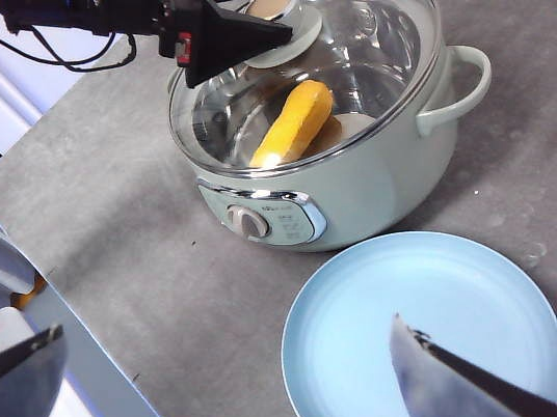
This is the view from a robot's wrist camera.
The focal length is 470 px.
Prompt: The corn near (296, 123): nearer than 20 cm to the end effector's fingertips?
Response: No

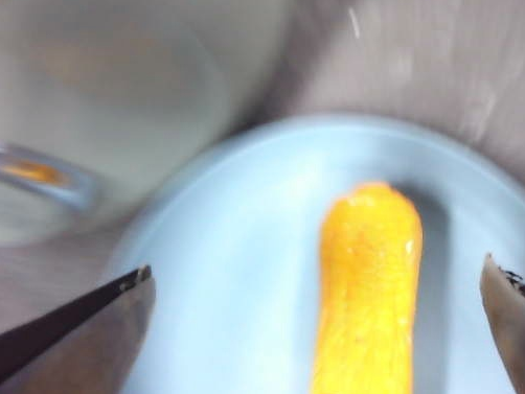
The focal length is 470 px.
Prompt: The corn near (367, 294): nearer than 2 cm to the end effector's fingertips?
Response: No

